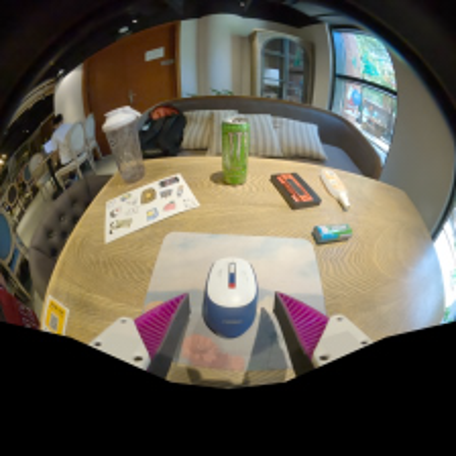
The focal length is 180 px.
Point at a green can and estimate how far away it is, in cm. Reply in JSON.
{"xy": [235, 131], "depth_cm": 31.3}
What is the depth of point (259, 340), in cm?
18.9
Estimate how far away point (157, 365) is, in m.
0.065
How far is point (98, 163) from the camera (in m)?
2.472
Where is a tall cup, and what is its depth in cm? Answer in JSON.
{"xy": [121, 129], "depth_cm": 31.5}
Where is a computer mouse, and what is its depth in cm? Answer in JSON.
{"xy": [231, 288], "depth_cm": 20.1}
